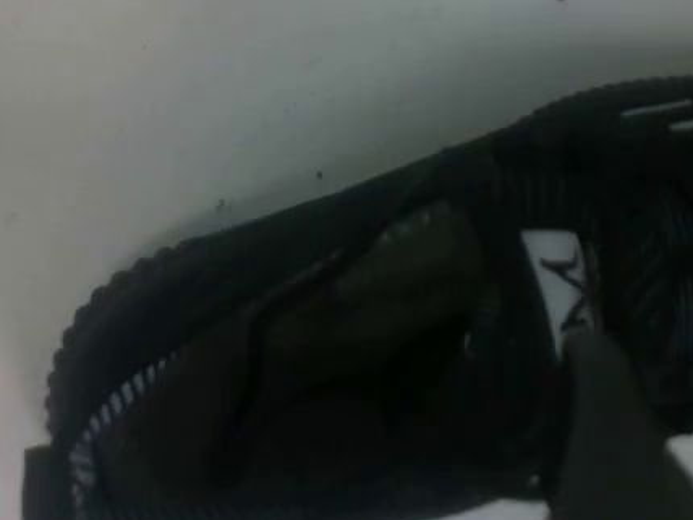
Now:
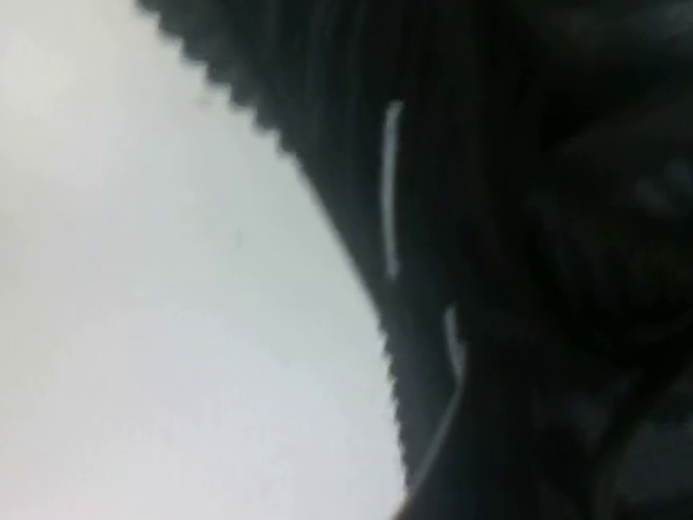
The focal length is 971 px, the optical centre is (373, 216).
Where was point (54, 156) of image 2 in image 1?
out of view
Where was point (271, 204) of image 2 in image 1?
out of view
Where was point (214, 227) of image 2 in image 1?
out of view
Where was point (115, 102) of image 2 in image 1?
out of view
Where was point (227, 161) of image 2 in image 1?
out of view
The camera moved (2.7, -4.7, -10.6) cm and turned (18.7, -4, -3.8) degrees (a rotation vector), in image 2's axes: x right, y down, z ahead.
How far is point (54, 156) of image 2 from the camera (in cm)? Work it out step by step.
Same point in image 1: out of view, so can't triangulate
Depth by eye ≈ 47.5 cm
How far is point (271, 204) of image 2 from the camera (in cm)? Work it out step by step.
Same point in image 1: out of view, so can't triangulate
Depth by eye ≈ 46.2 cm
